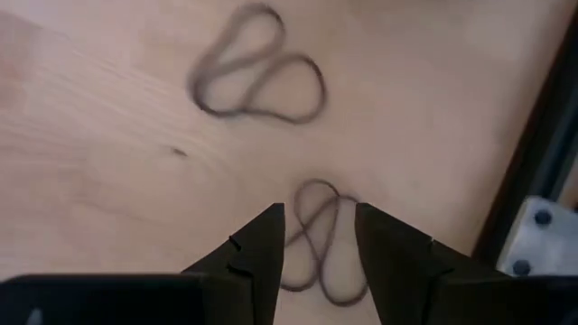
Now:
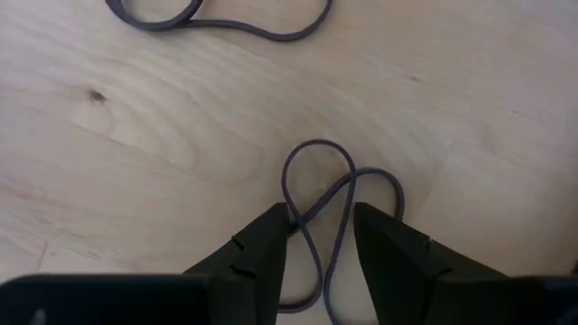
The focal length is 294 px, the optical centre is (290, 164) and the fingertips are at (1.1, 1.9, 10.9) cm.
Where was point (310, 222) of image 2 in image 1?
[310, 229]
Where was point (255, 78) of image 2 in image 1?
[279, 144]
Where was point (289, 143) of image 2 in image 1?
[299, 182]
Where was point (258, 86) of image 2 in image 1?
[281, 149]
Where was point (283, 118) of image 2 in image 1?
[294, 168]
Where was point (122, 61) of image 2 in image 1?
[198, 132]
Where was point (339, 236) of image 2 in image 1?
[328, 237]
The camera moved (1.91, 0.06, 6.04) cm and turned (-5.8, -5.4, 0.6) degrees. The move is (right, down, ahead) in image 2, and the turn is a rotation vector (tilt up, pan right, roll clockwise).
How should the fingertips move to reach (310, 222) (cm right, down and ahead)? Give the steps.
Match in image 1: (310, 229)
Lens distortion: small
Without the rotation = (310, 229) rotated by (5.8, 5.4, -0.6) degrees = (338, 199)
Disparity in x = 338 - 310 = 28 px
Pixels from centre = 338 - 290 = 48 px
Depth = (focal length · move right - pixels from centre · move ahead) / disparity = (294 · 1.91 - 48 · 6.04) / 28 = (561.54 - 289.92) / 28 = 271.62 / 28 = 9.7 cm
Right of the camera = (x - centre x) · depth / focal length = (310 - 290) · 9.7 / 294 = 0.7 cm
Down from the camera = (y - centre y) · depth / focal length = (222 - 164) · 9.7 / 294 = 1.9 cm
From the fingertips = (right, down, depth) - fingertips = (0.7, 1.9, 9.7) - (1.1, 1.9, 10.9) = (-0.4, 0.0, -1.2) cm
Between the fingers? yes
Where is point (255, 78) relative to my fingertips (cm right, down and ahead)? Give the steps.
Match in image 1: (279, 144)
Lens distortion: small
Without the rotation = (279, 144) rotated by (5.8, 5.4, -0.6) degrees = (306, 114)
Disparity in x = 306 - 255 = 51 px
Pixels from centre = 306 - 290 = 16 px
Depth = (focal length · move right - pixels from centre · move ahead) / disparity = (294 · 1.91 - 16 · 6.04) / 51 = (561.54 - 96.64) / 51 = 464.9 / 51 = 9.1 cm
Right of the camera = (x - centre x) · depth / focal length = (255 - 290) · 9.1 / 294 = -1.1 cm
Down from the camera = (y - centre y) · depth / focal length = (78 - 164) · 9.1 / 294 = -2.7 cm
From the fingertips = (right, down, depth) - fingertips = (-1.1, -2.7, 9.1) - (1.1, 1.9, 10.9) = (-2.2, -4.6, -1.8) cm
Between the fingers? no
